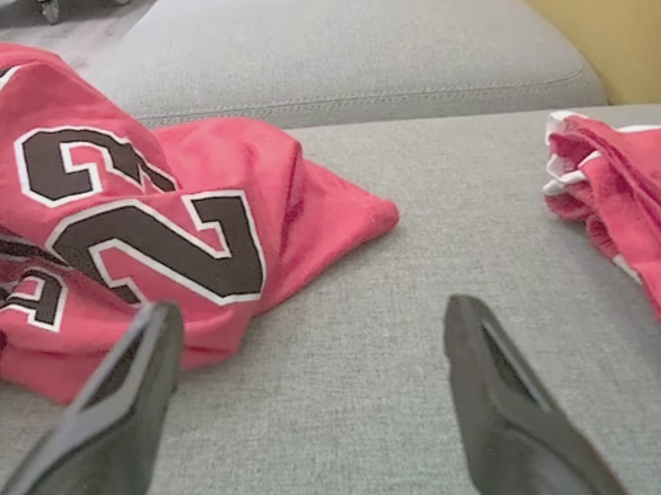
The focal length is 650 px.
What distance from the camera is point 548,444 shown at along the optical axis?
7.7 cm

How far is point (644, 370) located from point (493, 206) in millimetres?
120

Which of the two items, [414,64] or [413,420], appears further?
[414,64]

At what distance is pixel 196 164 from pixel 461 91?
391 millimetres

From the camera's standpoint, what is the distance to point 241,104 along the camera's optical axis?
0.623m

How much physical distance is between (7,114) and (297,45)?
486mm

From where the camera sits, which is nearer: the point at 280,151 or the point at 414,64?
the point at 280,151

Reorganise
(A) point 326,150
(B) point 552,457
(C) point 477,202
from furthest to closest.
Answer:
(A) point 326,150 → (C) point 477,202 → (B) point 552,457

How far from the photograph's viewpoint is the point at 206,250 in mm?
225

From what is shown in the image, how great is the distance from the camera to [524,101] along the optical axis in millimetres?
629

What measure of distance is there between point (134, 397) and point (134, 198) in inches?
5.70

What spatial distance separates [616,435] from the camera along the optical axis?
0.669 feet

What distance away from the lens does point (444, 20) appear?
730 millimetres

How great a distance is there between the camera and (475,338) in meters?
0.095

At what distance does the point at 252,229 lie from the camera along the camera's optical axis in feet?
0.812

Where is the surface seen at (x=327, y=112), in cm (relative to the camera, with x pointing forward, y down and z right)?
(62.0, -12.9, -0.3)

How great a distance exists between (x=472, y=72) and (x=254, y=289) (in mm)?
462

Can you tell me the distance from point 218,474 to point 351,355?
66mm

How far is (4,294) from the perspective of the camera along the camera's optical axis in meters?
0.223

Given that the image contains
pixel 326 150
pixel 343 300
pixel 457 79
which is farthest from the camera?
pixel 457 79

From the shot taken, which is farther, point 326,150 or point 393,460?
point 326,150

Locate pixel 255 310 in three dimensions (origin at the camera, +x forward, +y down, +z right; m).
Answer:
(0.253, 0.025, -0.030)

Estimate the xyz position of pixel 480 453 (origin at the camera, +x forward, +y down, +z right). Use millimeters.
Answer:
(86, 27, 20)
